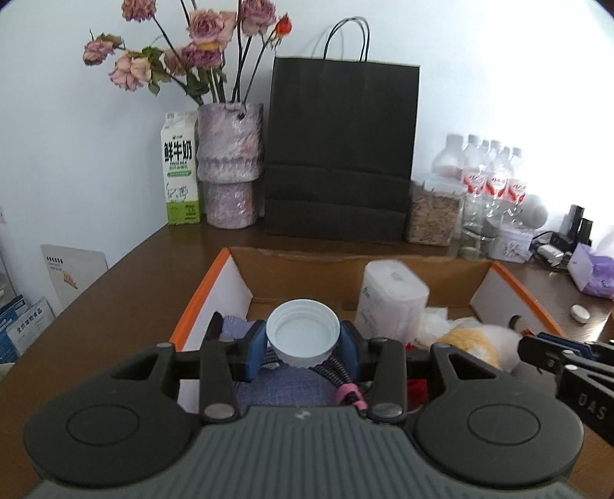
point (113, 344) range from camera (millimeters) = 254
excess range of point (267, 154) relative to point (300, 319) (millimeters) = 333
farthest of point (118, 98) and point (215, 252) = point (118, 98)
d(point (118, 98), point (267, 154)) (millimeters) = 480
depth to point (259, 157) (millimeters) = 511
